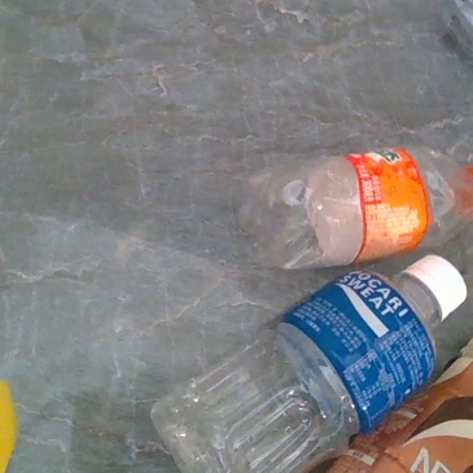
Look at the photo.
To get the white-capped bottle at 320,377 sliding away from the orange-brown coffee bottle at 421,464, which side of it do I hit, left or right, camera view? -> right
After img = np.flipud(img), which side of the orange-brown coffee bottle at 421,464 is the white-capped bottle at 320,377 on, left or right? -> left
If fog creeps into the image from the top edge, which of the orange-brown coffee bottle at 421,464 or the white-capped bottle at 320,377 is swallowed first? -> the white-capped bottle
